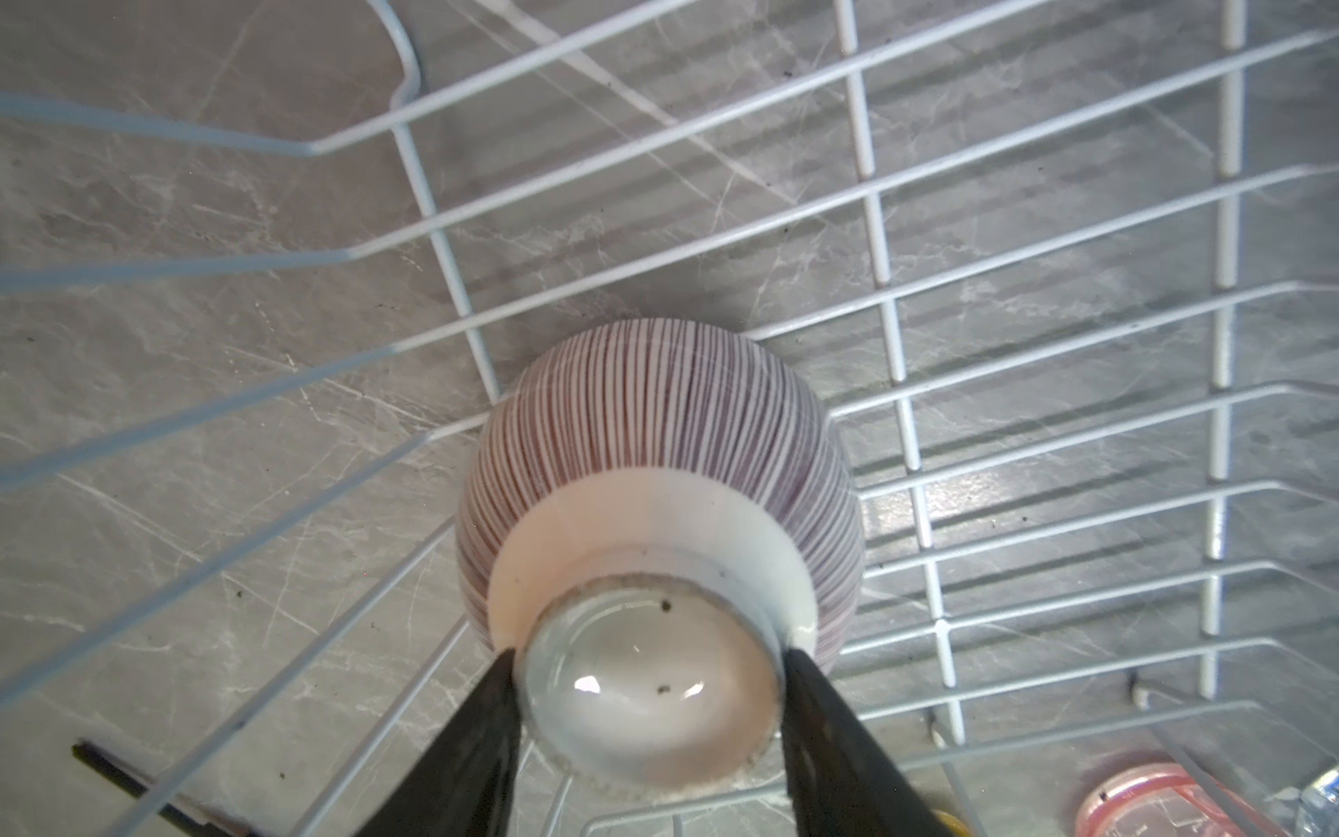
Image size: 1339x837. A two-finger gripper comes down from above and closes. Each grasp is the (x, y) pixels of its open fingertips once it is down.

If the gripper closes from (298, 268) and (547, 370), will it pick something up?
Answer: Yes

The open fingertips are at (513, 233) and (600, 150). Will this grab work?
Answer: No

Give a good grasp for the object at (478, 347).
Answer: [[391, 357], [505, 139]]

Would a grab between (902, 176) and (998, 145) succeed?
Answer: No

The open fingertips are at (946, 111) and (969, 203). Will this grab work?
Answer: Yes

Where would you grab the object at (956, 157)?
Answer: [[943, 107], [955, 212]]

